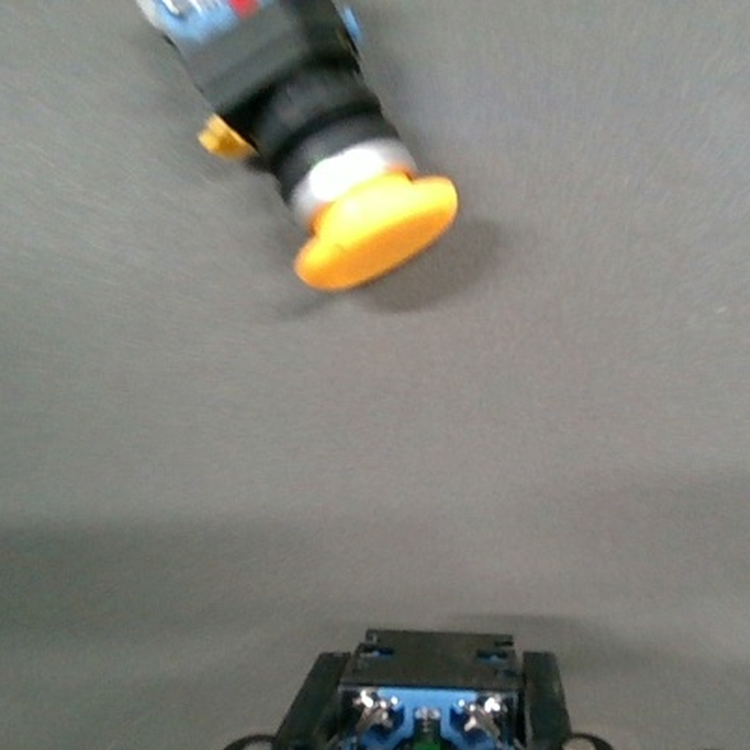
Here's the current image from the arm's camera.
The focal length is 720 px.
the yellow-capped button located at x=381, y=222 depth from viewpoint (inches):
6
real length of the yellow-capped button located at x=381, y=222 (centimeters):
4
